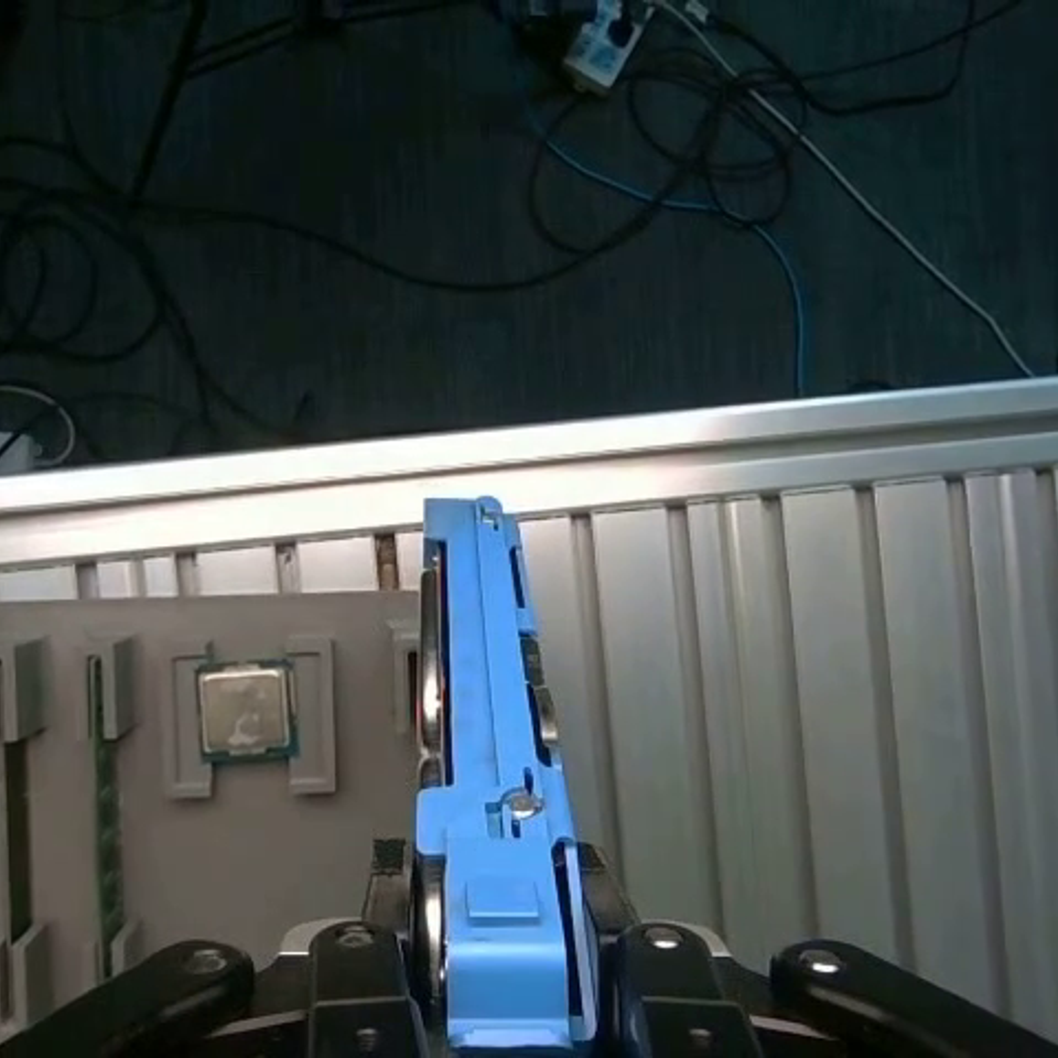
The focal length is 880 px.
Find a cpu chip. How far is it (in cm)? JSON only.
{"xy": [243, 713], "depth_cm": 33.0}
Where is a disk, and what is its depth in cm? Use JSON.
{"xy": [479, 728], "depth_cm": 15.5}
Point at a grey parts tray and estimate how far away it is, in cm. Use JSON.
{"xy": [243, 860], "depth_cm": 34.1}
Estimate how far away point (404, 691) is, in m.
0.334
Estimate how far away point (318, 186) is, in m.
1.174
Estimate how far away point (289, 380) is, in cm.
117.5
